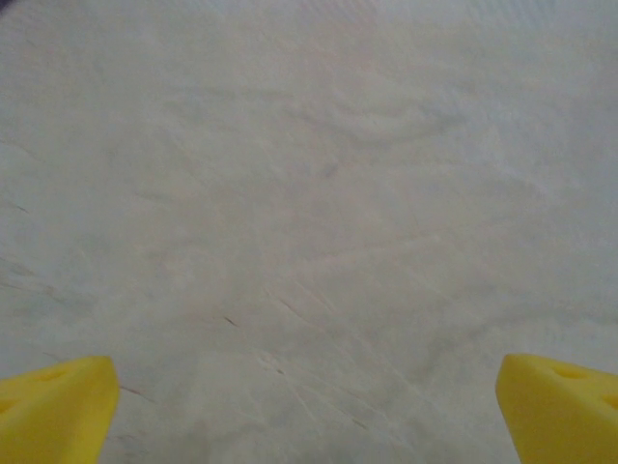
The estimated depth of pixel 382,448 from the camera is 0.123 metres.
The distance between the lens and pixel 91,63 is 0.247 metres.
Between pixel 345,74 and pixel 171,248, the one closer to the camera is pixel 171,248.
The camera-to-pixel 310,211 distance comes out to 0.177 metres.
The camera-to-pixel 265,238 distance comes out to 0.169 metres.
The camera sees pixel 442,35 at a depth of 0.260 metres.
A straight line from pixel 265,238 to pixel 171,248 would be 0.041 metres long.
